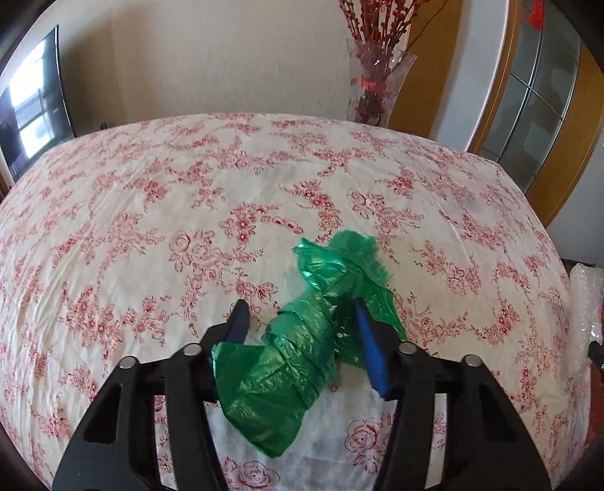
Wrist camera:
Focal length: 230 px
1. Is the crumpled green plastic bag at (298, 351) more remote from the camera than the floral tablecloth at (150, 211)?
No.
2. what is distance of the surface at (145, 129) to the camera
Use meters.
0.293 meters.
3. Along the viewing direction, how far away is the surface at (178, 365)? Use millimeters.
63 millimeters.
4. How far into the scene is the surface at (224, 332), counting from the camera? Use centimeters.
8.5 centimeters.
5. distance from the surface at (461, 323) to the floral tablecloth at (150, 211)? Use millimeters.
261 millimeters.
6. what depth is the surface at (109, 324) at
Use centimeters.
10.7 centimeters.
